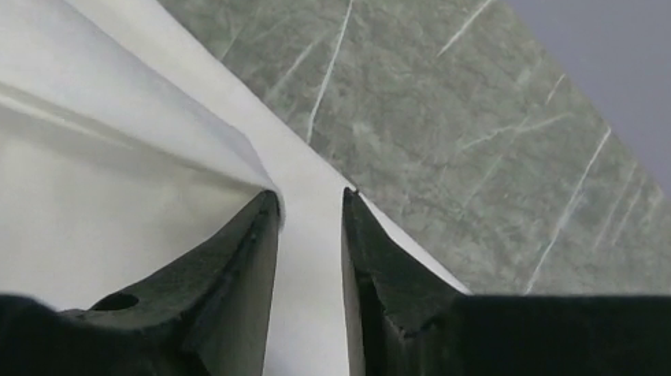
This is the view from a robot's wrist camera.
How big is the gap between the gripper tips and the white fabric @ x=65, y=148? -> About 8.7 cm.
